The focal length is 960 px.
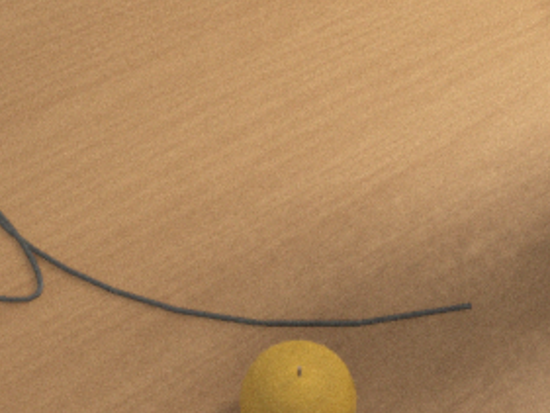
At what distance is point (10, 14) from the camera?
88.4 cm

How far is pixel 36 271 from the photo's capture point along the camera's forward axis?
71.7 cm

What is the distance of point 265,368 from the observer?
606 mm

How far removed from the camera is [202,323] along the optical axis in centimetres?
69.6

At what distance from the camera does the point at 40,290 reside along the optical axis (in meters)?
0.707
